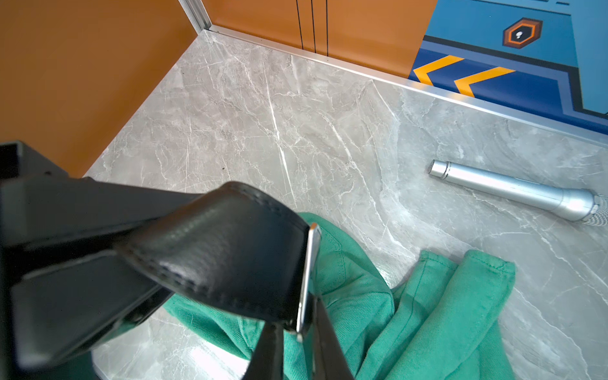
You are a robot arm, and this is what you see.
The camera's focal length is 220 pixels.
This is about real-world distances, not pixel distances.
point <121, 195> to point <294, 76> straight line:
52.0 cm.
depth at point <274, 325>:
7.7 cm.
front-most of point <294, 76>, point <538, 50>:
Point <538, 50>.
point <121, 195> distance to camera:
7.0 cm.
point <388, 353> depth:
27.8 cm.
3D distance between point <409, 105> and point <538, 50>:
19.2 cm.
